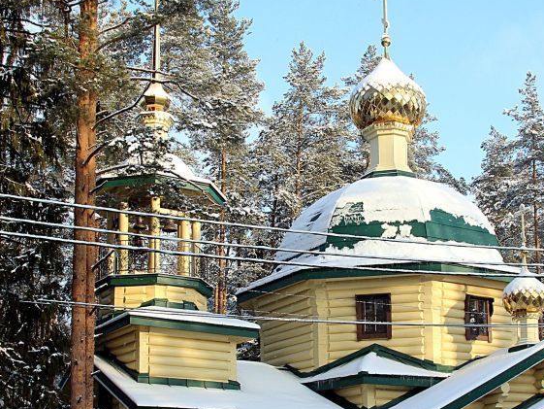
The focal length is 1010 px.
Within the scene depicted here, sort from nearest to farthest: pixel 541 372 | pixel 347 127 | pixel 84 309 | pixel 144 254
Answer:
1. pixel 84 309
2. pixel 541 372
3. pixel 144 254
4. pixel 347 127

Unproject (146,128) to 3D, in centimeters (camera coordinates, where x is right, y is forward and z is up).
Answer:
(-214, 1763, 130)

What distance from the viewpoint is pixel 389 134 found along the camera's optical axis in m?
26.4

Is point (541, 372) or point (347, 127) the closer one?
point (541, 372)

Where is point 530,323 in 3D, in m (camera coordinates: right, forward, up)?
(5.87, 22.52, -2.70)

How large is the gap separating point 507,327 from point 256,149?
55.1 feet

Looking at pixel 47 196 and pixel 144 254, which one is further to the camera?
pixel 144 254

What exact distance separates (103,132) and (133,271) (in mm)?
3679

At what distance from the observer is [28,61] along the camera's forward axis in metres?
16.3

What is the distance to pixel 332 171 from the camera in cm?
3762

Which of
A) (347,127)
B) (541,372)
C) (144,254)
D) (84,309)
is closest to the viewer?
(84,309)

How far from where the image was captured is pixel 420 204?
23864 millimetres

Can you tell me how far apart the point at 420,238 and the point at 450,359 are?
286cm

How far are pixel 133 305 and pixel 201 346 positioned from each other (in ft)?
5.24

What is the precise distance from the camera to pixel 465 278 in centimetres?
2301

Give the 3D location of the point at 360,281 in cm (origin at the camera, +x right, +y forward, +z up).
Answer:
(202, 2296, -175)

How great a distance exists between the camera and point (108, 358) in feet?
69.2

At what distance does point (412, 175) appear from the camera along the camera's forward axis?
1026 inches

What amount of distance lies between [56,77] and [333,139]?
74.0ft

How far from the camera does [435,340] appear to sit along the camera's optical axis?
22604 millimetres

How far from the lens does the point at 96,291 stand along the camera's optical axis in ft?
71.5

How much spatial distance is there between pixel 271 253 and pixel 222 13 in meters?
8.60
